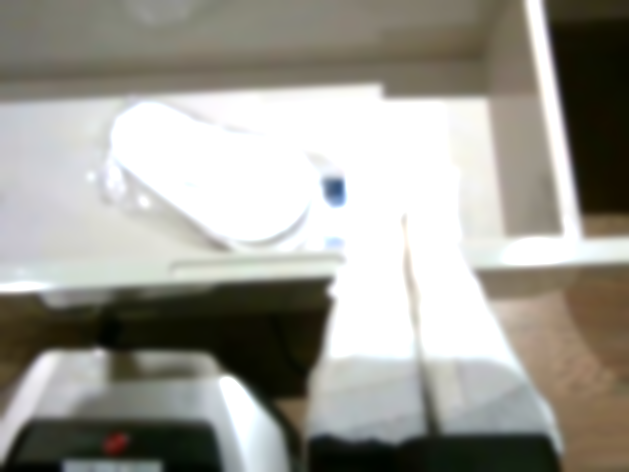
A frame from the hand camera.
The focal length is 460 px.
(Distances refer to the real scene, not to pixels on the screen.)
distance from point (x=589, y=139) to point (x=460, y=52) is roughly 23.0 inches
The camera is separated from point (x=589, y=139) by 38.0 inches.
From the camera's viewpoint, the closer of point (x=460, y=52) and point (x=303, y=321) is point (x=460, y=52).
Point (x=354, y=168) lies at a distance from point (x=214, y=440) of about 16.6 inches.
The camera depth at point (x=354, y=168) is 22.3 inches.
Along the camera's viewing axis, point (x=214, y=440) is 25.5 inches out.
